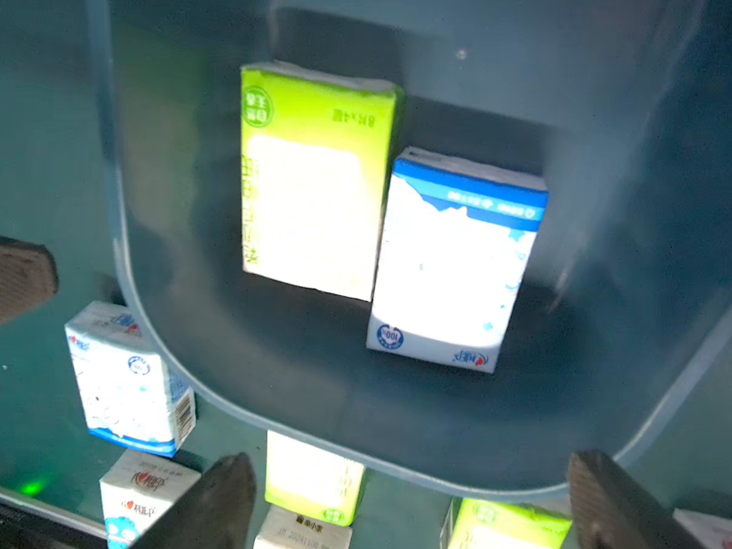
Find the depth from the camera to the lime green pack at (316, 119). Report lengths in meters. 0.134 m
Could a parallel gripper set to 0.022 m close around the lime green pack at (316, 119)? No
